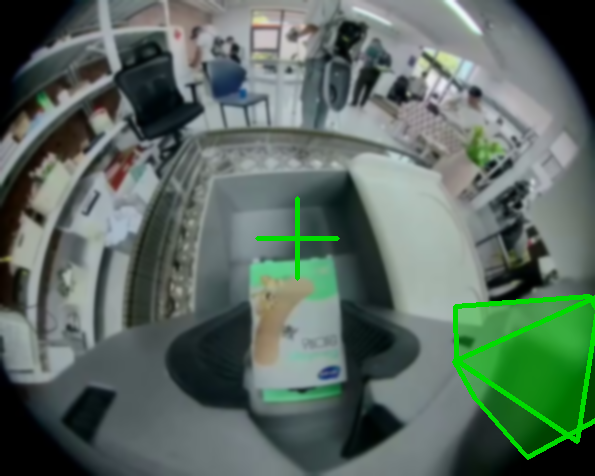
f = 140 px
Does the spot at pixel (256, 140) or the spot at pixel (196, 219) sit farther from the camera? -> The spot at pixel (256, 140)
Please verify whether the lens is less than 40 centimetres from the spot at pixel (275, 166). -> Yes
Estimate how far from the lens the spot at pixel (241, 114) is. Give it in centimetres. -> 148.0 centimetres
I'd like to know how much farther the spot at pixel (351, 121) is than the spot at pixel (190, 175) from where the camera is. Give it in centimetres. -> 164.1 centimetres
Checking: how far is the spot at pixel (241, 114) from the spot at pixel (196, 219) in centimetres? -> 217.3 centimetres
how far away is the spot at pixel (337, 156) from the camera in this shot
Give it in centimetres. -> 25.2 centimetres
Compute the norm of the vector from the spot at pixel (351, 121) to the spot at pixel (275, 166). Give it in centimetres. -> 256.6 centimetres
